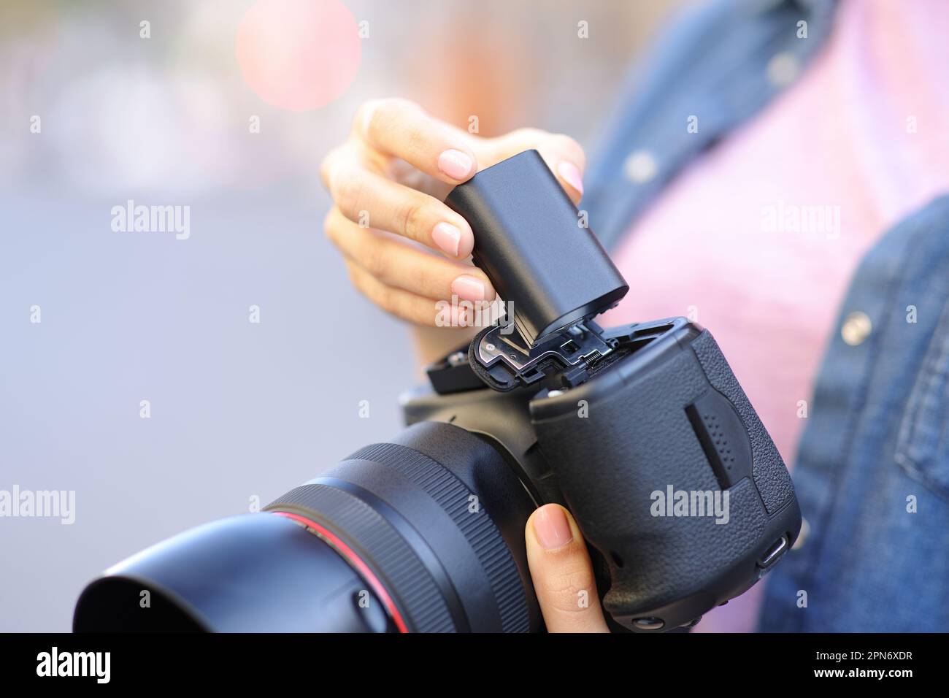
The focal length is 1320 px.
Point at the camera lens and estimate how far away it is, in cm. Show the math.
Position in the image: (347, 555)
Endpoints: (77, 604), (528, 513)
Apparent span = sqrt((528 - 77)^2 + (604 - 513)^2) = 460 px
Actual span: about 13.7 cm
Distance = focal length * actual span / apparent span = 1320 * 13.7 / 460 = 39.3 cm
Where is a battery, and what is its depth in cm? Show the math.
Position in the image: (536, 247)
Endpoints: (485, 169), (584, 317)
Apparent span = sqrt((584 - 485)^2 + (317 - 169)^2) = 178 px
Actual span: about 5.5 cm
Distance = focal length * actual span / apparent span = 1320 * 5.5 / 178 = 40.8 cm
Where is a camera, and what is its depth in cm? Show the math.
Position in the image: (501, 464)
Endpoints: (79, 630), (734, 379)
Apparent span = sqrt((734 - 79)^2 + (630 - 379)^2) = 701 px
Actual span: about 20.9 cm
Distance = focal length * actual span / apparent span = 1320 * 20.9 / 701 = 39.4 cm
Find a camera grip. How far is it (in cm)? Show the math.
Position in the image: (661, 461)
Endpoints: (633, 334), (712, 607)
Apparent span = sqrt((712 - 633)^2 + (607 - 334)^2) = 284 px
Actual span: about 8.3 cm
Distance = focal length * actual span / apparent span = 1320 * 8.3 / 284 = 38.6 cm
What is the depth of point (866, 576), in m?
0.470
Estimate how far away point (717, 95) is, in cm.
58.8
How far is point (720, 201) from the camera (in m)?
0.549
